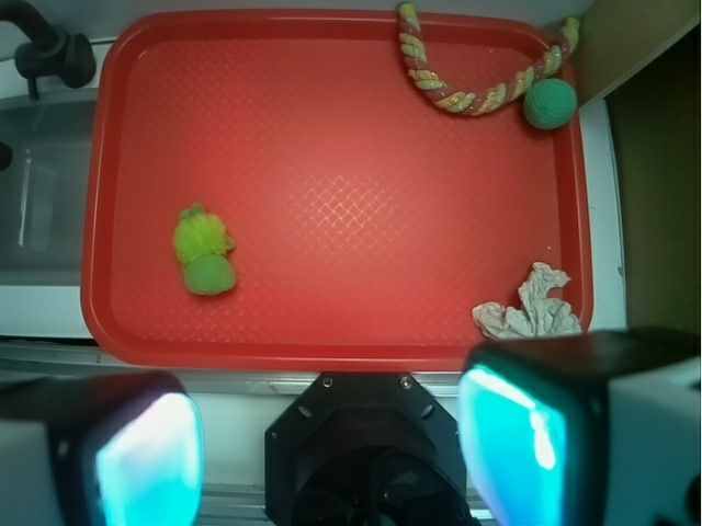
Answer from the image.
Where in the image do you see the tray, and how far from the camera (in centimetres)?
(330, 351), 28 cm
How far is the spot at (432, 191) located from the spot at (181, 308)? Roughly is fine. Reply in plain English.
The segment joining the spot at (432, 191) and the spot at (181, 308) has a length of 23 cm.
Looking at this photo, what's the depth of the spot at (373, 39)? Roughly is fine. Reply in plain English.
The camera is separated from the spot at (373, 39) by 32 cm.
